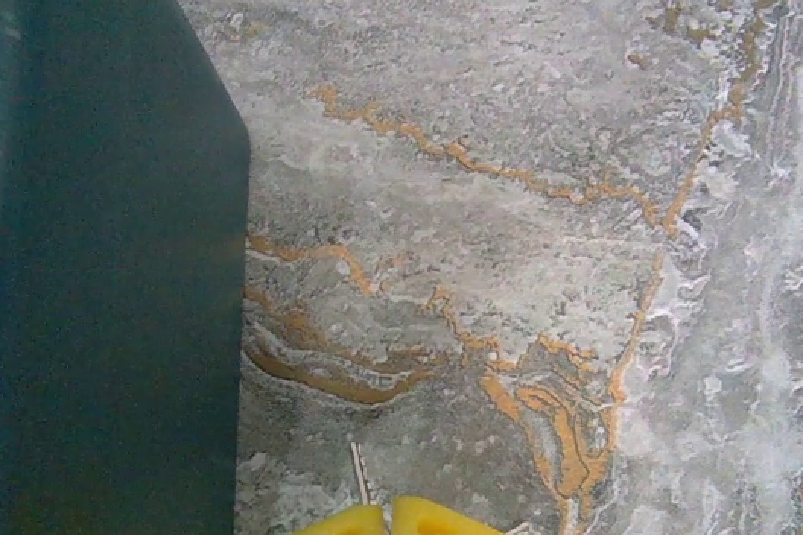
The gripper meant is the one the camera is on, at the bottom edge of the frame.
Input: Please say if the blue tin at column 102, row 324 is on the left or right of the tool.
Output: left
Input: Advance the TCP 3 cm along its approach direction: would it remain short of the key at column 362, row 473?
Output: nope
